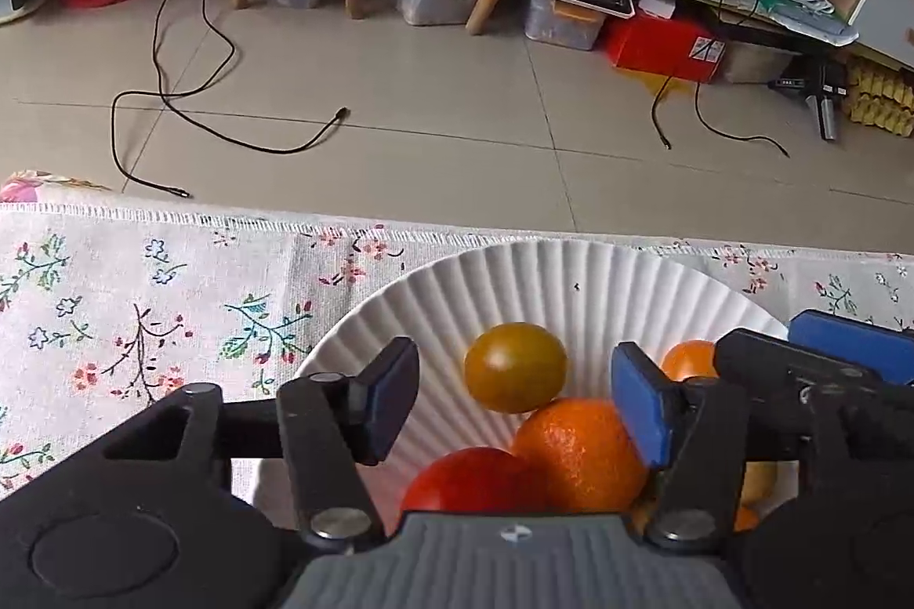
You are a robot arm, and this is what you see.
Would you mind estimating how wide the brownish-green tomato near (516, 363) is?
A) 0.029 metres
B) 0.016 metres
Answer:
A
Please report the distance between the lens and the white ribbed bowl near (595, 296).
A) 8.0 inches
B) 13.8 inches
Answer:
A
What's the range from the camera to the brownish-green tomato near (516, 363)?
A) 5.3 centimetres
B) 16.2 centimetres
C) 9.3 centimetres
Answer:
B
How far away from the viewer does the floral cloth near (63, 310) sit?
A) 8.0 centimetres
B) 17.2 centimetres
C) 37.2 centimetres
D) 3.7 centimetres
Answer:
B
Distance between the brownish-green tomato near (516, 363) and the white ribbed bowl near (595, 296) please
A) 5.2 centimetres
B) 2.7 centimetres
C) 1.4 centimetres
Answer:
A
